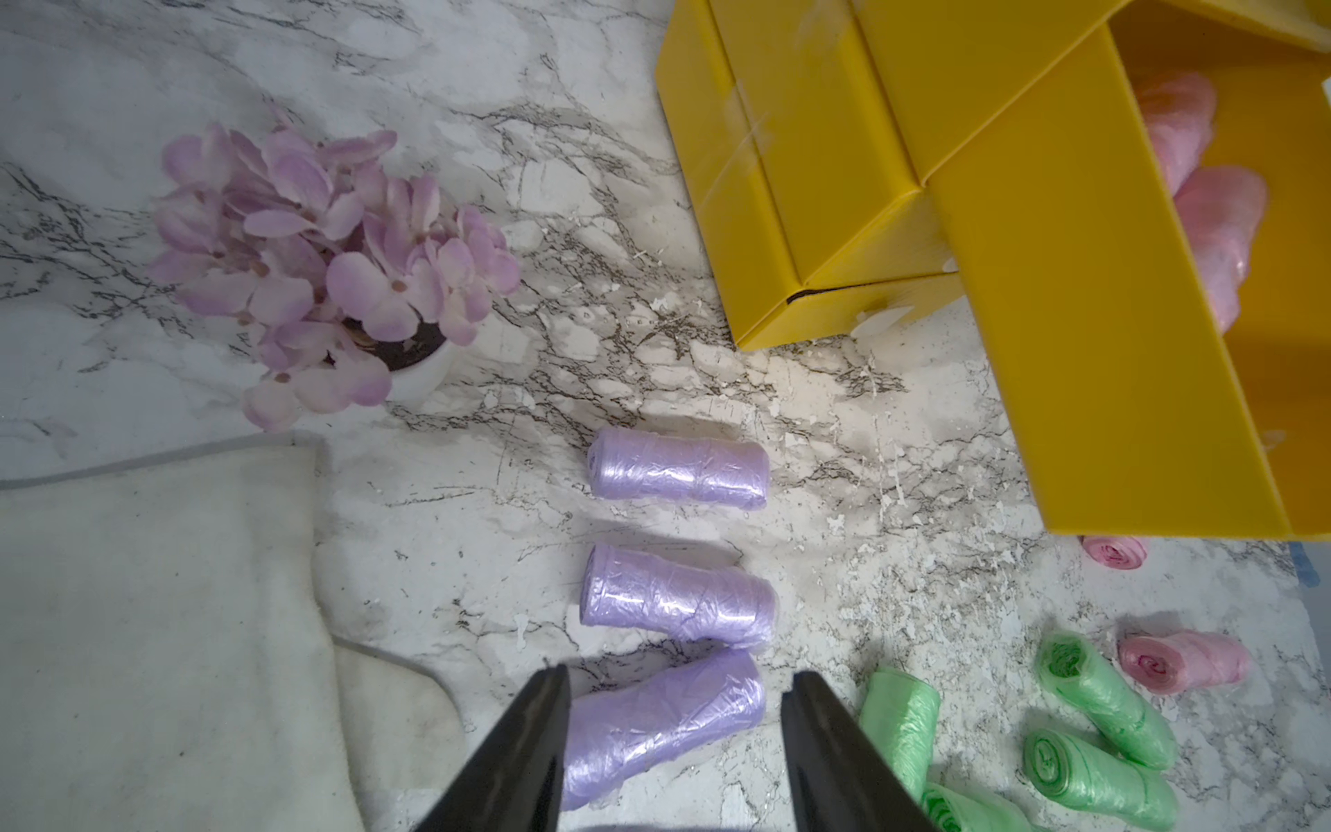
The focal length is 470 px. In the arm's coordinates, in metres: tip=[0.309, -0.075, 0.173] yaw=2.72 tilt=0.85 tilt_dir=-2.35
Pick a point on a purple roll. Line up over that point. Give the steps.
Purple roll: pixel (663, 720)
Spot straight below the gripper: (557, 626)
Error right in the image ≈ 0.046 m
Error up in the image ≈ -0.037 m
Image right, in the arm's axes = (cos(yaw), sin(yaw)) = (cos(2.72), sin(2.72)) = (-0.912, 0.409)
Image up, in the arm's axes = (-sin(yaw), cos(yaw)) = (-0.409, -0.912)
Move = error right × image right + error up × image up = 0.046 × (-0.912, 0.409) + (-0.037) × (-0.409, -0.912) = (-0.027, 0.053) m
New position = tip + move = (0.309, -0.075) + (-0.027, 0.053) = (0.282, -0.022) m
Length of the move = √((-0.027)² + 0.053²) = 0.059 m
Lined up already (within 0.02 m)? 0.059 ≥ 0.02, so no
